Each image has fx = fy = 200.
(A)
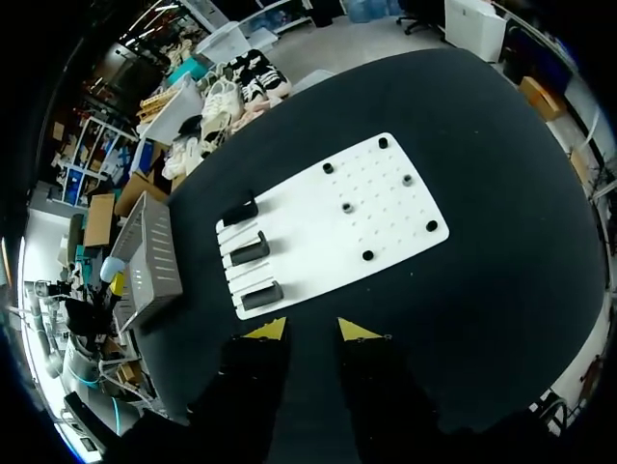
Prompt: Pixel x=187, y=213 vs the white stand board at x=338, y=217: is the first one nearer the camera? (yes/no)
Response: No

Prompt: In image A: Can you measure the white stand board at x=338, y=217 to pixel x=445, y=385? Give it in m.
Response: The white stand board at x=338, y=217 and pixel x=445, y=385 sit about 0.263 meters from each other.

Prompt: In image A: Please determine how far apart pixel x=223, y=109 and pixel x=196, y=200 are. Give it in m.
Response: The real-world distance between pixel x=223, y=109 and pixel x=196, y=200 is approximately 0.571 meters.

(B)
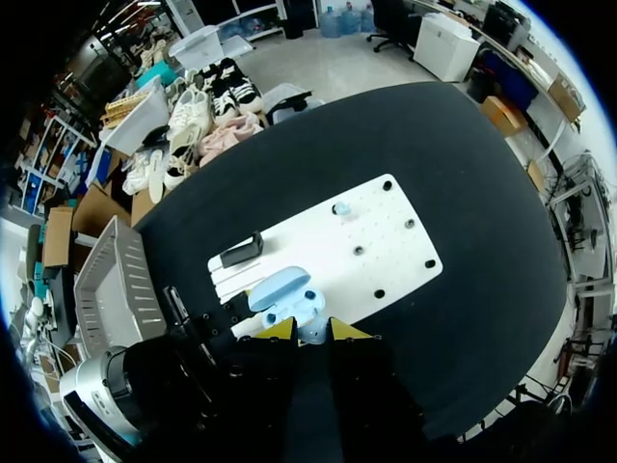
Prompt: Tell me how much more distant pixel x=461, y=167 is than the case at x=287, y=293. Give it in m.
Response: The camera's distance to pixel x=461, y=167 is greater than its distance to the case at x=287, y=293 by 0.127 meters.

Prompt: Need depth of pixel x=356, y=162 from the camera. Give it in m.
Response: The distance from the camera to pixel x=356, y=162 comes out to 0.287 meters.

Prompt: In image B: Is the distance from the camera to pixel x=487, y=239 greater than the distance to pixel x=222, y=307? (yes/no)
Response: Yes

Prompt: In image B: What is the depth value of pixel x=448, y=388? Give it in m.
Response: Measured from the camera, pixel x=448, y=388 is 0.205 meters away.

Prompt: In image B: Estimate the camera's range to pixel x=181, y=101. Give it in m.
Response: From the lens, pixel x=181, y=101 is about 0.573 meters away.

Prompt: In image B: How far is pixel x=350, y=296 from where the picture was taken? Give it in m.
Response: From where the picture was taken, pixel x=350, y=296 is about 0.243 meters away.

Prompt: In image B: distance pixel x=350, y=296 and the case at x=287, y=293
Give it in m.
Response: The segment joining pixel x=350, y=296 and the case at x=287, y=293 has a length of 0.125 meters.

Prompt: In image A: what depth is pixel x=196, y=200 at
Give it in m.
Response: The distance between the lens and pixel x=196, y=200 is 0.355 meters.

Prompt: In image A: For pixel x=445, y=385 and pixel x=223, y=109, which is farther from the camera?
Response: Measured from the camera, the farther of pixel x=445, y=385 and pixel x=223, y=109 is pixel x=223, y=109.

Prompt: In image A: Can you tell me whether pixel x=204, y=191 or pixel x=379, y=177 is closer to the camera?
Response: Of pixel x=204, y=191 and pixel x=379, y=177, nearest the camera position is pixel x=379, y=177.

